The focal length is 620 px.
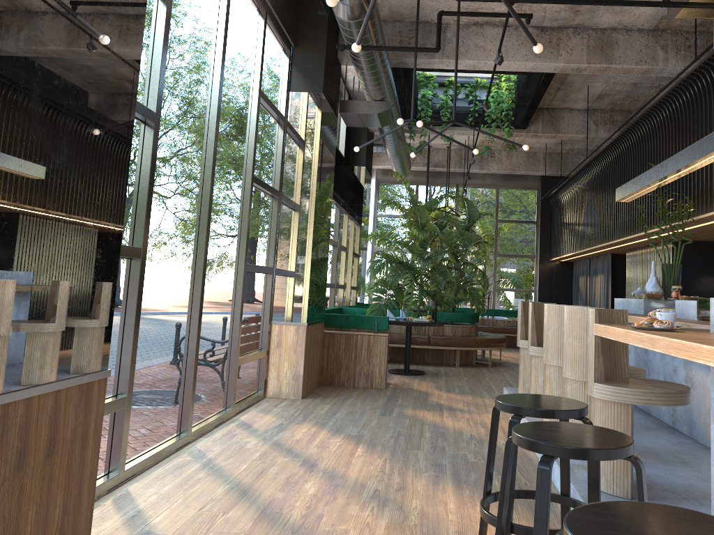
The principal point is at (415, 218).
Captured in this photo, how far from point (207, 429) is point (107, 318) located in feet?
8.50

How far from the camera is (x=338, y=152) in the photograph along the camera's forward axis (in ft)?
31.8

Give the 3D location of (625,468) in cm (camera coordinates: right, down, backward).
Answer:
(110, 131, -324)

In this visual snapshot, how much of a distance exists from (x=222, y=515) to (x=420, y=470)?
139cm

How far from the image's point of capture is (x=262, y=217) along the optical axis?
20.4 feet

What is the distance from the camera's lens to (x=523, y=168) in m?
14.1

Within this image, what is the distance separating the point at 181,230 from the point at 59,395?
2.15 m

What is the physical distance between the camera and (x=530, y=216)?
48.5 ft

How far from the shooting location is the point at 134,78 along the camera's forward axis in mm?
2696

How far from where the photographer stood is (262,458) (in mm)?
4154

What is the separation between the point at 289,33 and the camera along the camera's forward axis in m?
6.56

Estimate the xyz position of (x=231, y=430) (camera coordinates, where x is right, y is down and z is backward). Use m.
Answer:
(-1.45, 1.68, -4.89)

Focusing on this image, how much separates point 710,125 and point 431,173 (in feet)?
30.0

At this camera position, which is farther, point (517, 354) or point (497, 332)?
point (497, 332)

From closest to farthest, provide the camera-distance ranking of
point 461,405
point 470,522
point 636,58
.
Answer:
1. point 470,522
2. point 461,405
3. point 636,58

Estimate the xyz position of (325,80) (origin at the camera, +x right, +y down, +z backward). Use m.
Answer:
(-1.01, -1.54, -6.93)

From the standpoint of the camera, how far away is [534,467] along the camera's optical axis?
14.0 ft

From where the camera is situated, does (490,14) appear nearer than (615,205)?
Yes

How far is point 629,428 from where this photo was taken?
3.25 m

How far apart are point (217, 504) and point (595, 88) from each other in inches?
324

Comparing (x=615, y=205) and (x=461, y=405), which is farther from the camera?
(x=615, y=205)

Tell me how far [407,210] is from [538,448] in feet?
29.8

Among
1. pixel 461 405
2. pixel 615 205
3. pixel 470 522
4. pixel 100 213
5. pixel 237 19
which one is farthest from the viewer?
pixel 615 205
